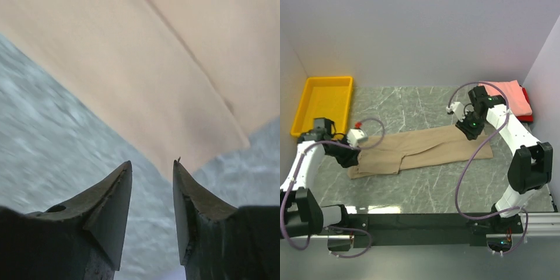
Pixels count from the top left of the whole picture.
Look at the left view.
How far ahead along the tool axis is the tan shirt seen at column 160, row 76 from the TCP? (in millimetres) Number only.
121
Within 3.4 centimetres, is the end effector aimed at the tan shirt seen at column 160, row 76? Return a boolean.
true
